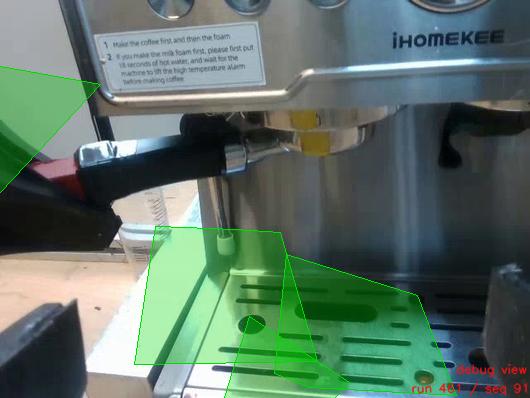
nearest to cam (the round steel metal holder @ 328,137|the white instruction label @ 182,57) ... The white instruction label
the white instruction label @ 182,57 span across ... 1.0 in
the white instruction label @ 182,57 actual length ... 2.9 in
